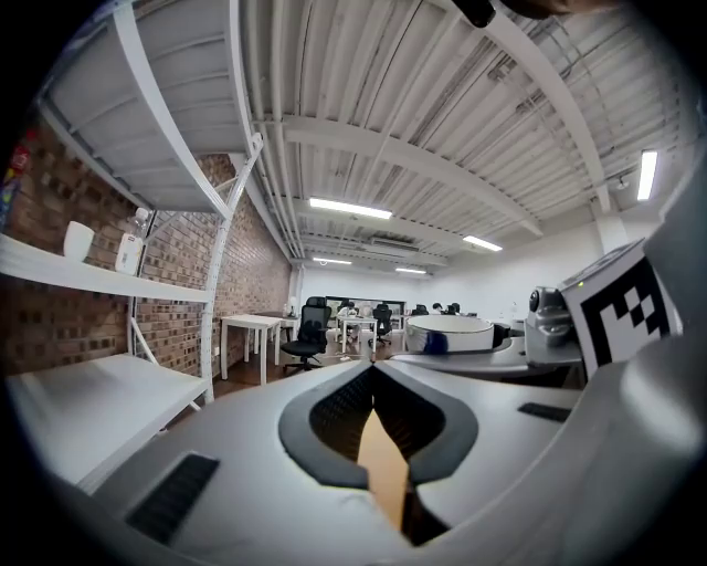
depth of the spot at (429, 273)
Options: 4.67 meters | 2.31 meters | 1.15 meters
4.67 meters
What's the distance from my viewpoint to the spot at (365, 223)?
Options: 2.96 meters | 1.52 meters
2.96 meters
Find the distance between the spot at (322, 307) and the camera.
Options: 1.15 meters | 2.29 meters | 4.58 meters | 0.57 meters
2.29 meters
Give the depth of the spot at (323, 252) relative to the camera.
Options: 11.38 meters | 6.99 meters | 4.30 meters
4.30 meters
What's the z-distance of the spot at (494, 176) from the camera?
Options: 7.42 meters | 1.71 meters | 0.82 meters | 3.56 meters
1.71 meters
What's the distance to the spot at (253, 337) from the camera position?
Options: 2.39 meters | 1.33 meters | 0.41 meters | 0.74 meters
2.39 meters
